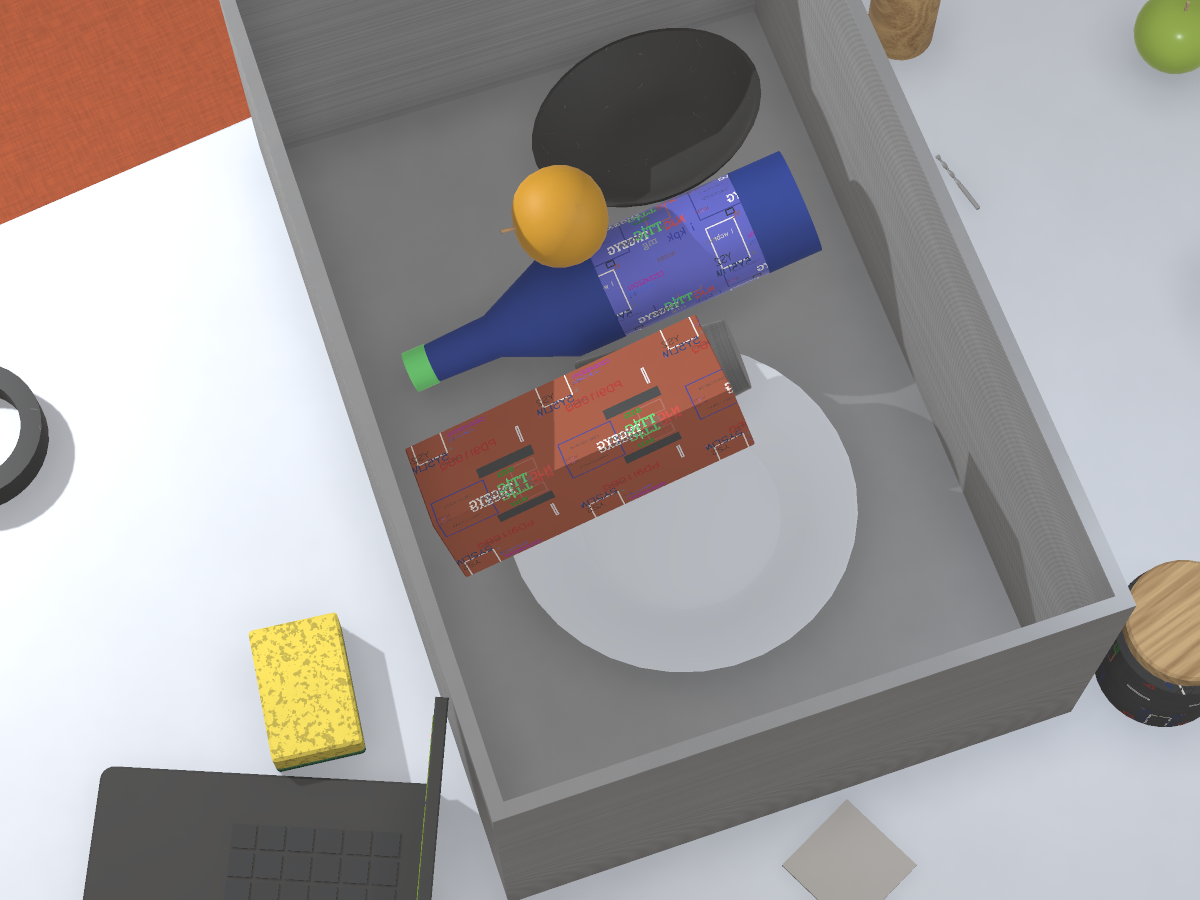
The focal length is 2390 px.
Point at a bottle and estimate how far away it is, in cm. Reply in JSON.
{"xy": [637, 274], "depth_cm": 164.6}
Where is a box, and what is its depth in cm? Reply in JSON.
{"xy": [579, 446], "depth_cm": 152.8}
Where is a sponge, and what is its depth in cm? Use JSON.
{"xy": [306, 692], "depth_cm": 159.4}
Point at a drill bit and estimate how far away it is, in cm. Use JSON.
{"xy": [959, 184], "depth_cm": 176.7}
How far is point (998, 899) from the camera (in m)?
1.565
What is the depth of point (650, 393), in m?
1.535
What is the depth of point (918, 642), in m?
1.630
